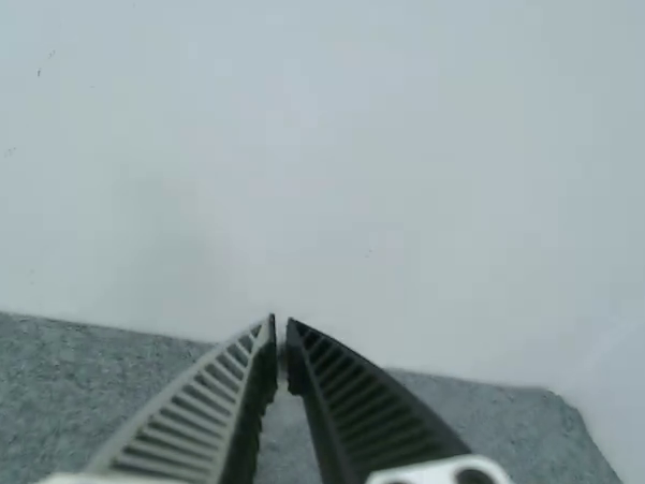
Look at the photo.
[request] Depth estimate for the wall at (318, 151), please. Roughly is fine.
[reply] The range from the camera to the wall at (318, 151) is 13 inches.
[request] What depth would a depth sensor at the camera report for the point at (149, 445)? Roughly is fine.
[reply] Seen from the camera, the point at (149, 445) lies at a depth of 3 inches.
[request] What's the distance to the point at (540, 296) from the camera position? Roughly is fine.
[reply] The z-distance from the camera to the point at (540, 296) is 20 inches.
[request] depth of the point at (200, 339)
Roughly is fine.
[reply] Measured from the camera, the point at (200, 339) is 16 inches away.
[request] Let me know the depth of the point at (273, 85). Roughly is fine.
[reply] In this image, the depth of the point at (273, 85) is roughly 12 inches.
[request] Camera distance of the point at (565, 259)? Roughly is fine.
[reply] The photo places the point at (565, 259) at a depth of 19 inches.
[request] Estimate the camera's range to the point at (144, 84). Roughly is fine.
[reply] The camera sees the point at (144, 84) at a depth of 11 inches.
